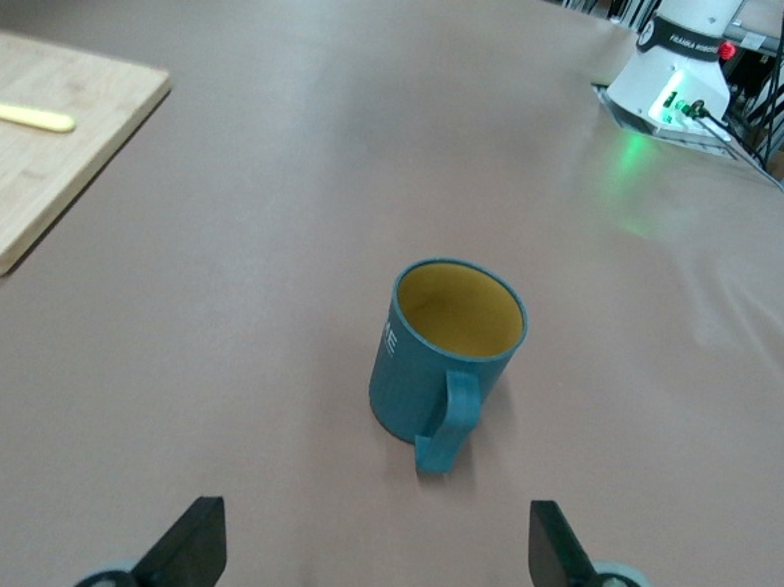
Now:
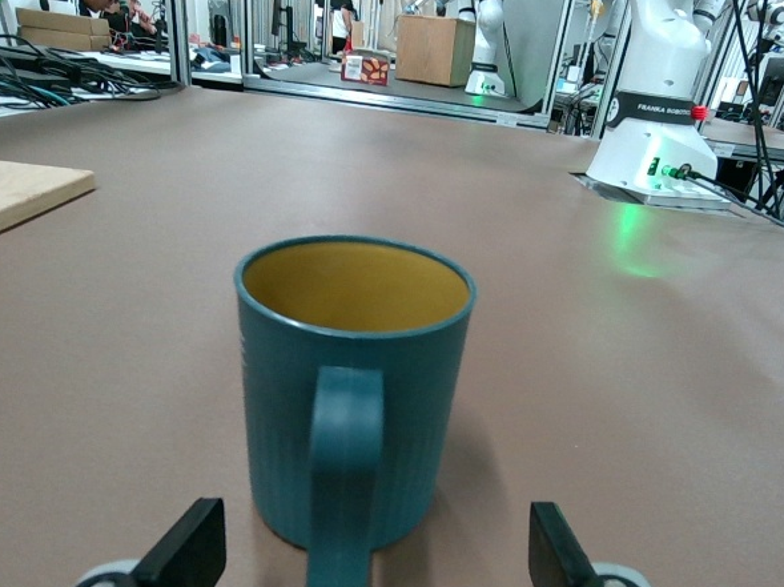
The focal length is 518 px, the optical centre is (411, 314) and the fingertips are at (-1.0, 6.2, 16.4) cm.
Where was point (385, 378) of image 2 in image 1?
[478, 378]
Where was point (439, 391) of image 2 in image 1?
[493, 378]
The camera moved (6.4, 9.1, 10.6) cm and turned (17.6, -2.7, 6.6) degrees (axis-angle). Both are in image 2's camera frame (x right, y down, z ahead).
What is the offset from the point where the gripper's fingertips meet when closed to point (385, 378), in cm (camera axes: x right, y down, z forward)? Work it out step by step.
Match in image 1: (478, 378)
Lens distortion: small
With the camera's turn undone = (478, 378) rotated by (-17.6, 2.7, -6.6) degrees = (528, 542)
Parallax in y = 542 - 378 = 164 px
Pixels from centre = 542 - 314 = 228 px
Depth = (focal length * move down - pixels from centre * move ahead) / parallax = (518 * 9.1 - 228 * 10.6) / 164 = (4713.8 - 2416.8) / 164 = 2297 / 164 = 14.0 cm
Right of the camera = (x - centre x) * depth / focal length = (385 - 411) * 14.0 / 518 = -0.7 cm
Down from the camera = (y - centre y) * depth / focal length = (378 - 314) * 14.0 / 518 = 1.7 cm
Offset = (right, down, depth) - fingertips = (-0.7, 1.7, 14.0) - (-1.0, 6.2, 16.4) = (0.3, -4.5, -2.4) cm
Between the fingers? no
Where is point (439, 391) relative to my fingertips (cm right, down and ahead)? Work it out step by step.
Match in image 1: (493, 378)
Lens distortion: small
With the camera's turn undone = (493, 378) rotated by (-17.6, 2.7, -6.6) degrees = (544, 540)
Parallax in y = 540 - 391 = 149 px
Pixels from centre = 540 - 314 = 226 px
Depth = (focal length * move down - pixels from centre * move ahead) / parallax = (518 * 9.1 - 226 * 10.6) / 149 = (4713.8 - 2395.6) / 149 = 2318.2 / 149 = 15.6 cm
Right of the camera = (x - centre x) * depth / focal length = (439 - 411) * 15.6 / 518 = 0.8 cm
Down from the camera = (y - centre y) * depth / focal length = (391 - 314) * 15.6 / 518 = 2.3 cm
Offset = (right, down, depth) - fingertips = (0.8, 2.3, 15.6) - (-1.0, 6.2, 16.4) = (1.8, -3.9, -0.8) cm
Between the fingers? no
